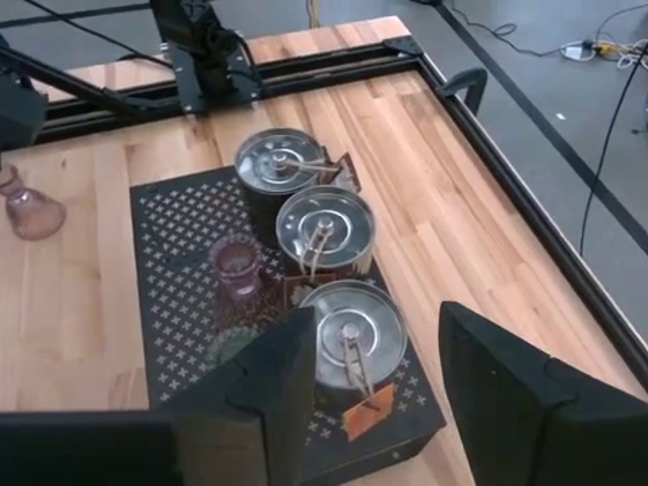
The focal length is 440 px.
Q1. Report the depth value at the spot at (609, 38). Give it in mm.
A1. Depth: 2399 millimetres.

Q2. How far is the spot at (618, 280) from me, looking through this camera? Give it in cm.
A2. Looks like 152.3 centimetres.

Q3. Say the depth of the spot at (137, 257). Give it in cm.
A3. Its depth is about 42.1 centimetres.

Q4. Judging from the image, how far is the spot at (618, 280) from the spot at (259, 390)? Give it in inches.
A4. 71.5 inches or so.

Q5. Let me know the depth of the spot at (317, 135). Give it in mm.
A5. I'd estimate 713 millimetres.

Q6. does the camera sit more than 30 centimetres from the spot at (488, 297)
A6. Yes.

